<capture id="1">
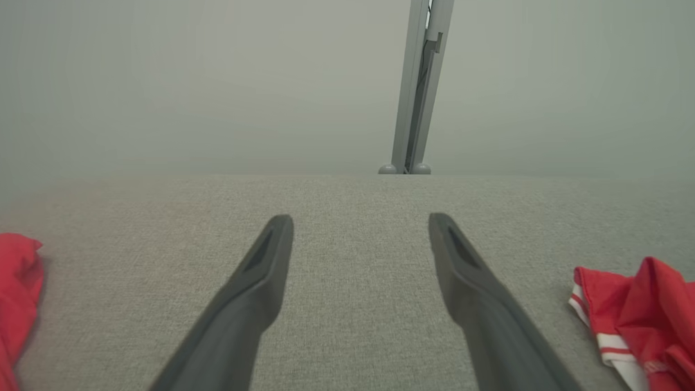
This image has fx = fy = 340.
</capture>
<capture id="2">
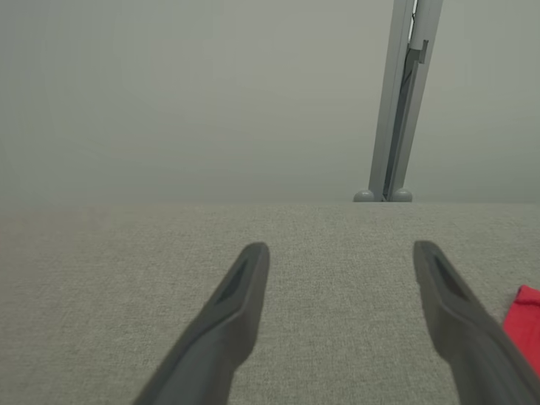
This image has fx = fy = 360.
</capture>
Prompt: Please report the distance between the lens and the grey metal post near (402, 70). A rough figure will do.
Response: Approximately 58 centimeters.

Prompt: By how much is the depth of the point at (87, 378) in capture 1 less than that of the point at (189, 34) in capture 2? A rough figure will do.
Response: 39 centimeters.

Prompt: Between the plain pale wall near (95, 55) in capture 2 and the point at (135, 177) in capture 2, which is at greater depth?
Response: The point at (135, 177) in capture 2.

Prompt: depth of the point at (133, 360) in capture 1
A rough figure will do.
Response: Approximately 21 centimeters.

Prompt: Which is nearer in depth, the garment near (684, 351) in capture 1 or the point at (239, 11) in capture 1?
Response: The garment near (684, 351) in capture 1.

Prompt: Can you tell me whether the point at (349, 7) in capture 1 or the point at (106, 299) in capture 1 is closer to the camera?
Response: The point at (106, 299) in capture 1.

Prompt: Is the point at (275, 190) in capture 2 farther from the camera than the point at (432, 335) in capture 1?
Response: Yes.

